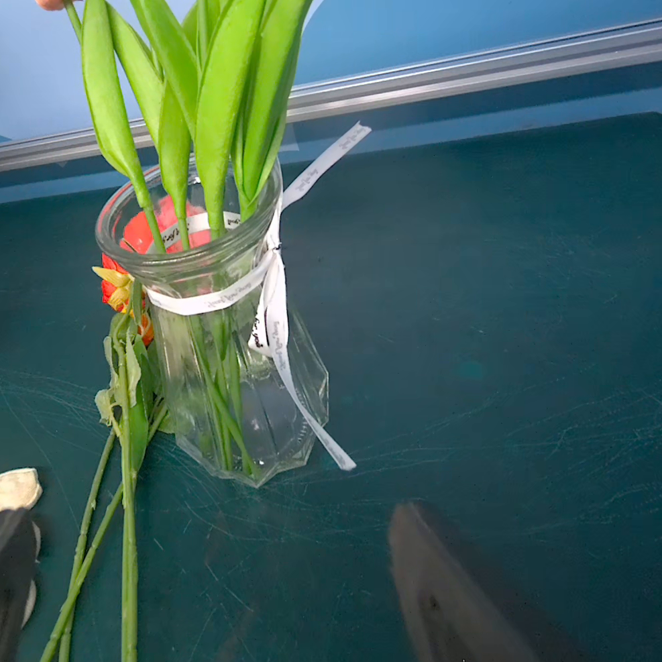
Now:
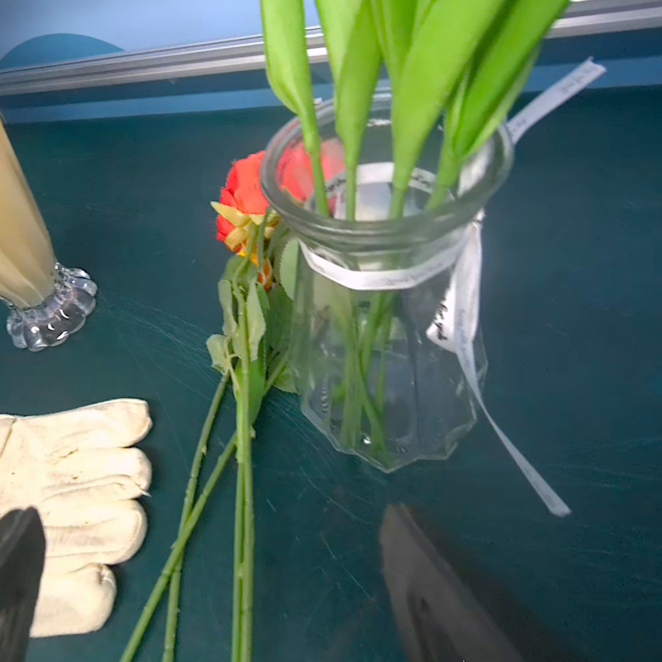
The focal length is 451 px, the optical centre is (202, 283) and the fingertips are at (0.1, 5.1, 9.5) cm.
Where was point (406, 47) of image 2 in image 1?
[195, 120]
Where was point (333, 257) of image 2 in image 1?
[164, 290]
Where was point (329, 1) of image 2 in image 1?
[142, 89]
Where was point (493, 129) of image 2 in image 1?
[267, 175]
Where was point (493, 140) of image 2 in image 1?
[268, 181]
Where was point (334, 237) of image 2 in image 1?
[156, 269]
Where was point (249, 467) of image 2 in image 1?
[131, 509]
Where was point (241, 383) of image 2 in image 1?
[122, 429]
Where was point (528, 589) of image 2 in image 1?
[376, 564]
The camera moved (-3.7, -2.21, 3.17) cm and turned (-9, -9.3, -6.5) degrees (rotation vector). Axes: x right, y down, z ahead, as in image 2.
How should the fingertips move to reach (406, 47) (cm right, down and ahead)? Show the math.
Match in image 1: (195, 120)
Lens distortion: small
Without the rotation = (195, 120) rotated by (9, 9.3, 6.5) degrees = (296, 36)
Disparity in x = 296 − 406 = -110 px
Pixels from centre = 296 − 202 = 94 px
Depth = (focal length × move right − pixels from centre × move ahead) ÷ disparity = (451 × (-3.7) − 94 × 3.17) ÷ (-110) = (-1668.7 − 297.98) ÷ (-110) = -1966.68 ÷ (-110) = 17.9 cm
Right of the camera ≈ 8.1 cm
Down from the camera ≈ -8.7 cm
From the fingertips = (right, down, depth) − fingertips = (8.1, -8.7, 17.9) − (0.1, 5.1, 9.5) = (8.0, -13.8, 8.4) cm
Would the fingertips close on that exact spot? no
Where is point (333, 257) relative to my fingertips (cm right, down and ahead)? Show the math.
Match in image 1: (164, 290)
Lens distortion: small
Without the rotation = (164, 290) rotated by (9, 9.3, 6.5) degrees = (241, 219)
Disparity in x = 241 − 333 = -92 px
Pixels from centre = 241 − 202 = 39 px
Depth = (focal length × move right − pixels from centre × move ahead) ÷ disparity = (451 × (-3.7) − 39 × 3.17) ÷ (-92) = (-1668.7 − 123.63) ÷ (-92) = -1792.33 ÷ (-92) = 19.5 cm
Right of the camera = (x − centre x) × depth ÷ focal length = (333 − 202) × 19.5 ÷ 451 = 5.7 cm
Down from the camera = (y − centre y) × depth ÷ focal length = (257 − 283) × 19.5 ÷ 451 = -1.1 cm
From the fingertips = (right, down, depth) − fingertips = (5.7, -1.1, 19.5) − (0.1, 5.1, 9.5) = (5.6, -6.2, 10.0) cm
Would the fingertips close on that exact spot? no
